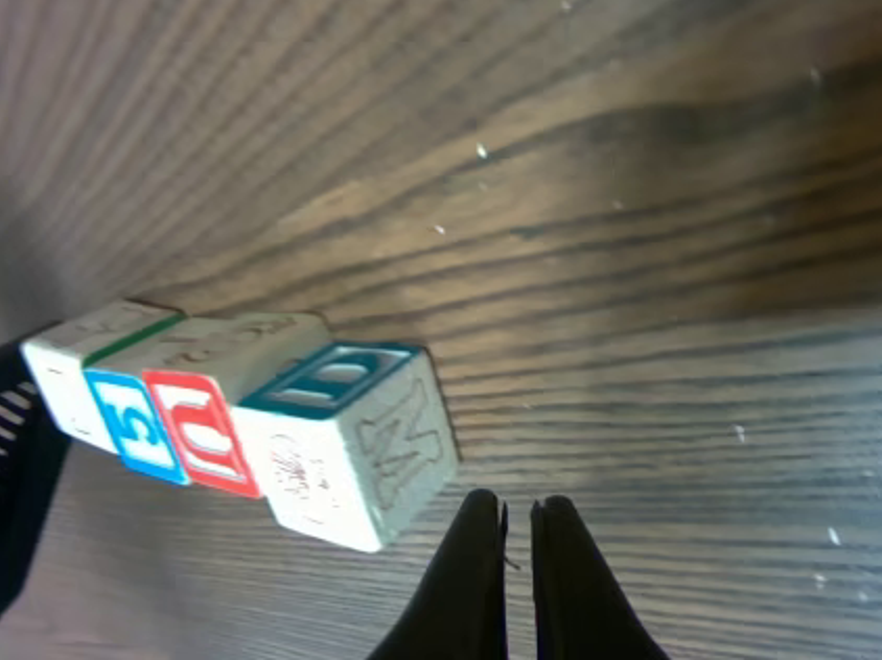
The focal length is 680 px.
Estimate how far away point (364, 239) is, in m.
0.141
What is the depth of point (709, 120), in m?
0.096
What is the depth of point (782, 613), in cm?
12.4
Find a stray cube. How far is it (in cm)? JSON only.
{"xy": [345, 437], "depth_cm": 12.4}
